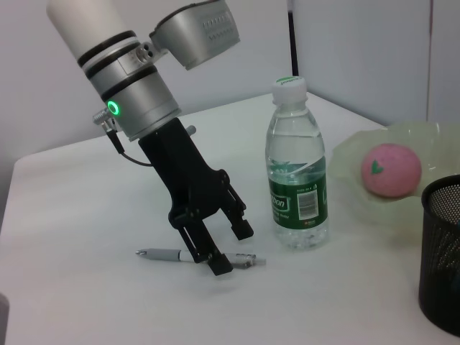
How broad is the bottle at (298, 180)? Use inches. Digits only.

2.3

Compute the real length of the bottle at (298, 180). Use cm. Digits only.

18.1

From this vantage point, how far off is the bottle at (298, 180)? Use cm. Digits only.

42.3

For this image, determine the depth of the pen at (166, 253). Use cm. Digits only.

48.5

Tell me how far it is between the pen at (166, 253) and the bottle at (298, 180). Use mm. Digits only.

172

